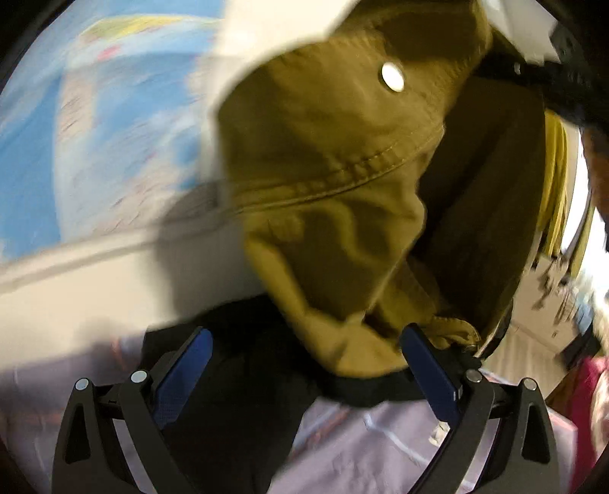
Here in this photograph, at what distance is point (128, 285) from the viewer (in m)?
0.183

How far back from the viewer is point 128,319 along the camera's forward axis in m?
0.181

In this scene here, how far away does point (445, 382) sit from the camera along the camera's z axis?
6.5cm

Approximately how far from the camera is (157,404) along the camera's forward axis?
5.5 cm

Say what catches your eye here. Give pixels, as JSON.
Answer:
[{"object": "jacket", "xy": [327, 182]}, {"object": "black garment", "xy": [236, 380]}, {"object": "bedsheet", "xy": [362, 448]}, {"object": "blurred map", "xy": [95, 133]}, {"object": "round snap", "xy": [392, 77]}]

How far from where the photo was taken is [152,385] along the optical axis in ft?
0.198
